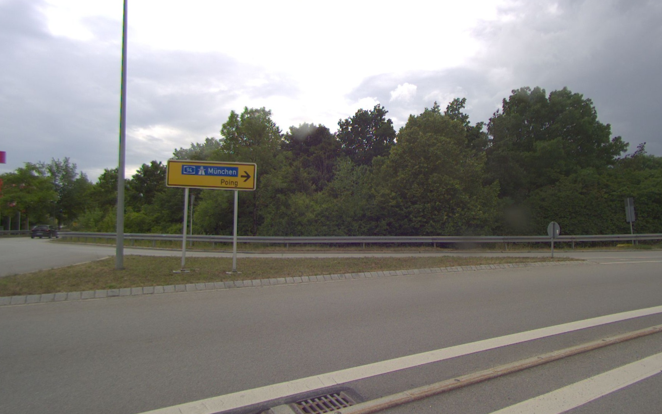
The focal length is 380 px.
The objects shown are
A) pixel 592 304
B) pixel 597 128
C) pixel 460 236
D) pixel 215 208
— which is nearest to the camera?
pixel 592 304

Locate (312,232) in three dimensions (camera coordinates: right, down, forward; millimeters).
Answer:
(-1008, 1327, 20703)

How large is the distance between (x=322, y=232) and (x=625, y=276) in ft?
46.4

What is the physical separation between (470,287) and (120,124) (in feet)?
30.3

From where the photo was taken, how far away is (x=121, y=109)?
9805 mm

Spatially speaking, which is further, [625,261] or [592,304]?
[625,261]

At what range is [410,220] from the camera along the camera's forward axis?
21.6 metres

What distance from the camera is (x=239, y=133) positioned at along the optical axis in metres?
25.0

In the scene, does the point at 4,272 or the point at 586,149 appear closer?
the point at 4,272

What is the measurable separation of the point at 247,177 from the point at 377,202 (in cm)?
1300

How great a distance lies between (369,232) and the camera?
2136 centimetres

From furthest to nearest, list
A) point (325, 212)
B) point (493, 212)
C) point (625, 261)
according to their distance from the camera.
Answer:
point (493, 212) → point (325, 212) → point (625, 261)

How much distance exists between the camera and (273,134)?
26.1 meters

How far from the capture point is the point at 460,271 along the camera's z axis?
9.97 metres

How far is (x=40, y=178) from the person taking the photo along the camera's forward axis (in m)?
56.1

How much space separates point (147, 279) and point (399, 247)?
44.4 ft

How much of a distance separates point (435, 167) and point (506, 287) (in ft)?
54.0

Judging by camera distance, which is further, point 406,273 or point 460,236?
point 460,236

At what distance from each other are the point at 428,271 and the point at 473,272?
121cm

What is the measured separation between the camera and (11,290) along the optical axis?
21.0 ft

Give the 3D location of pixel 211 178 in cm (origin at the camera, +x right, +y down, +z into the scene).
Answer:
(-294, -68, 935)

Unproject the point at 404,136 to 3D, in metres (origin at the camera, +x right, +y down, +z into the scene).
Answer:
(4.61, -4.22, 23.57)

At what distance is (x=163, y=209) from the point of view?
30.4 metres
